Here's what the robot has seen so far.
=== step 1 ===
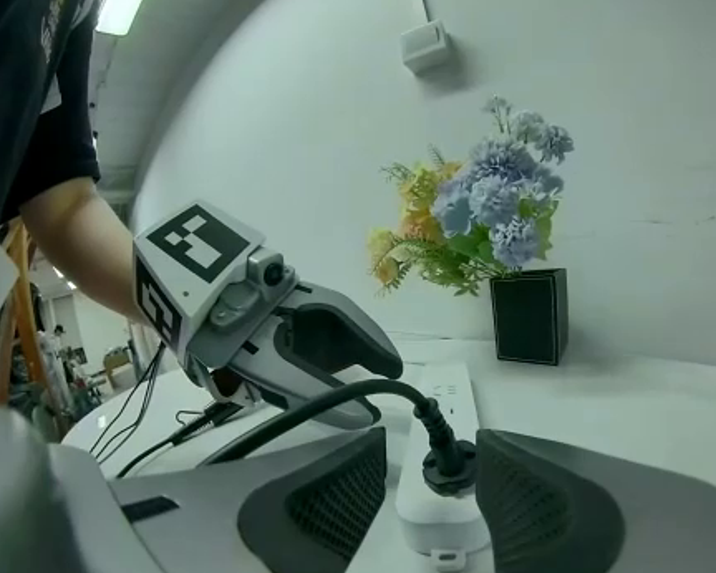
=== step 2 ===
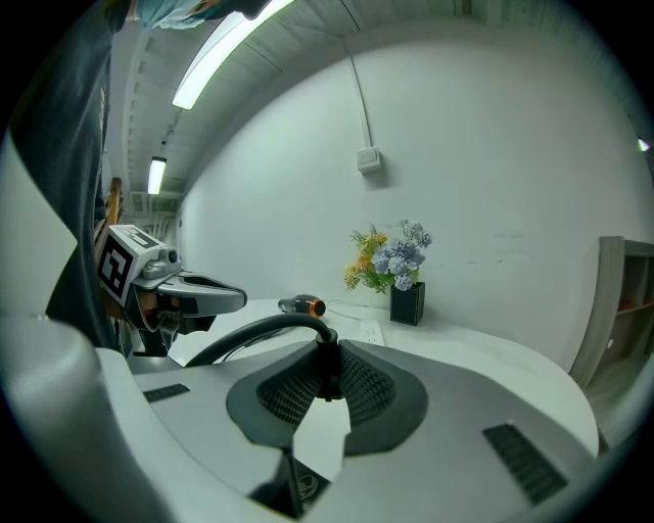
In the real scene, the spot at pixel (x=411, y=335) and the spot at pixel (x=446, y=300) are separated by 23 cm, point to point.
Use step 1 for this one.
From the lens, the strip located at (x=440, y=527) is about 9 cm away.
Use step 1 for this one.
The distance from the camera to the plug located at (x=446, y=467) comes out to 11 cm.
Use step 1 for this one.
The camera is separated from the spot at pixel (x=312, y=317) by 21 cm.
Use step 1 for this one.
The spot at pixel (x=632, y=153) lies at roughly 22 cm from the camera.
